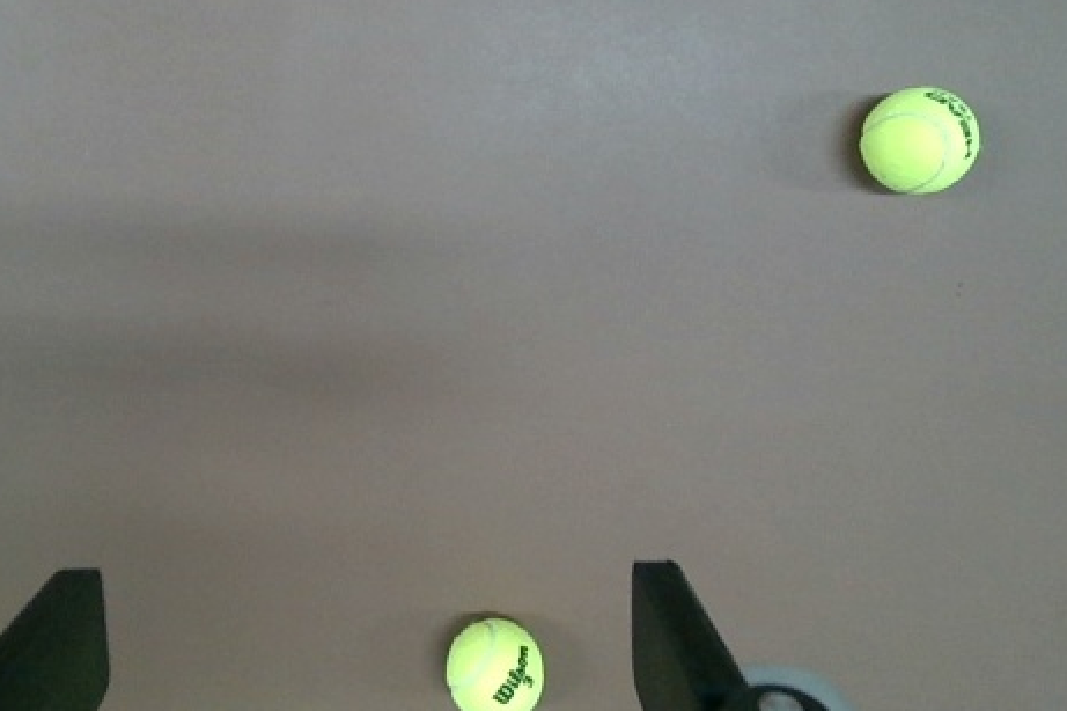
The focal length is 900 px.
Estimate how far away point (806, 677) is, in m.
0.656
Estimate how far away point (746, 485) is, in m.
0.636
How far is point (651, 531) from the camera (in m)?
0.643
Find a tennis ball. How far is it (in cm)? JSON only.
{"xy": [494, 670], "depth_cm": 60.5}
